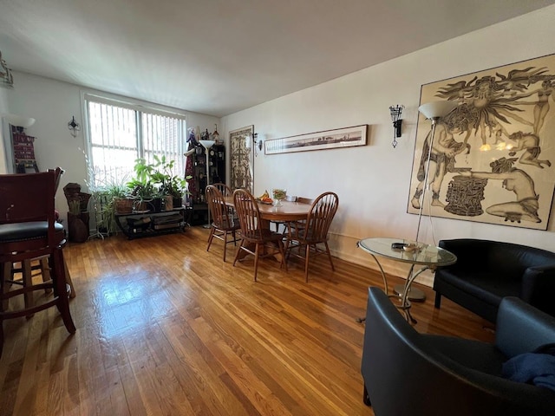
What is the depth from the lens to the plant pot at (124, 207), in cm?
394.4
